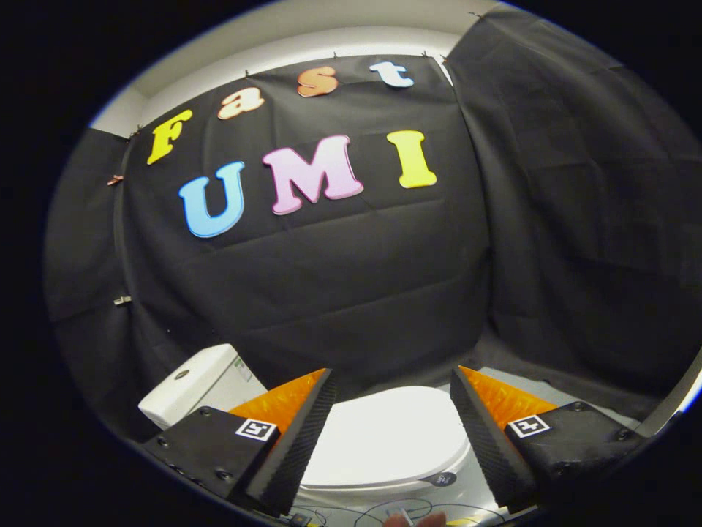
Give me the range from the camera to the spot at <431, 274>. [inches] Answer in JSON.

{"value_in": 36.8}

What's the z-distance of the spot at <436, 117> from the camera (inches)? Answer in JSON.

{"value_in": 35.2}

distance camera the spot at <241, 362>
[inches] Answer in JSON.

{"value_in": 19.6}

